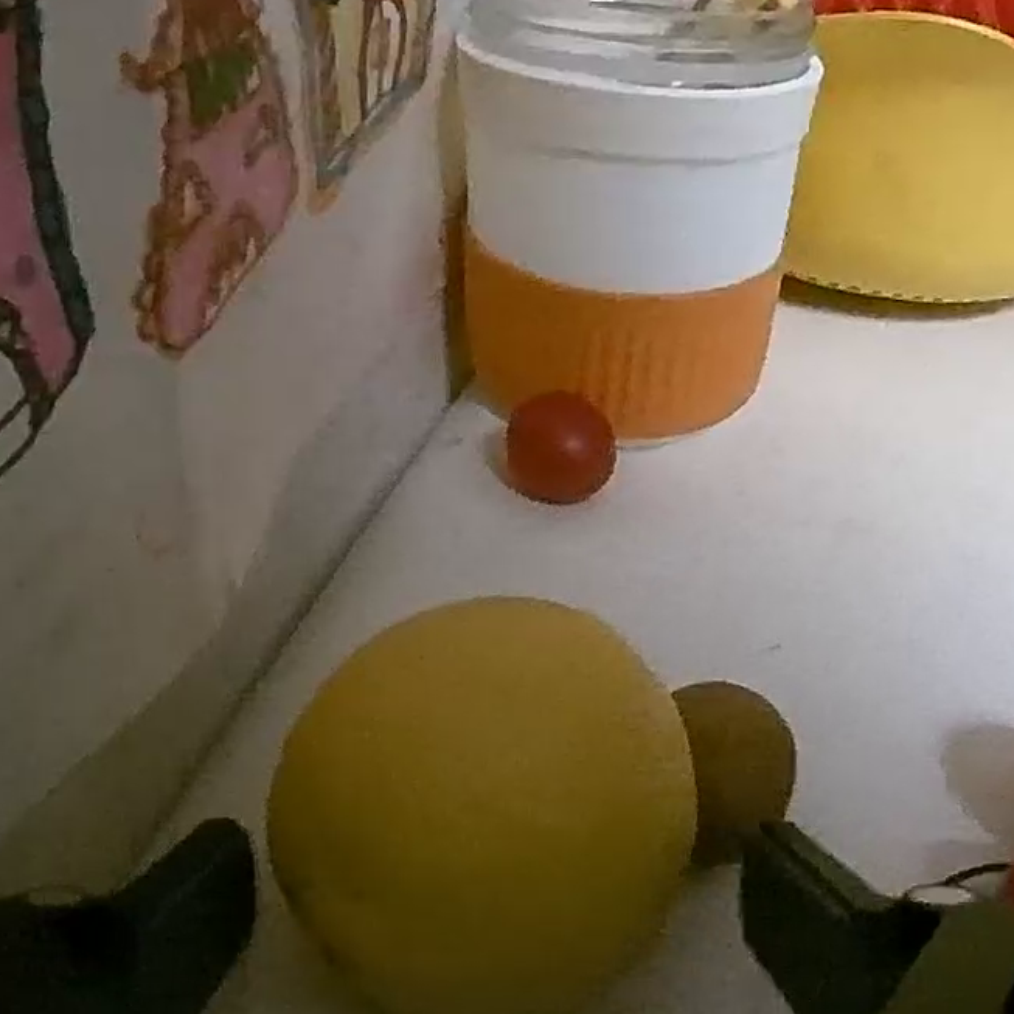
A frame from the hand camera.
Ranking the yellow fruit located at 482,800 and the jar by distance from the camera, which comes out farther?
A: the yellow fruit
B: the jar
B

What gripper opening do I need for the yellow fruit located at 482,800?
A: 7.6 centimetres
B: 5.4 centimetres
B

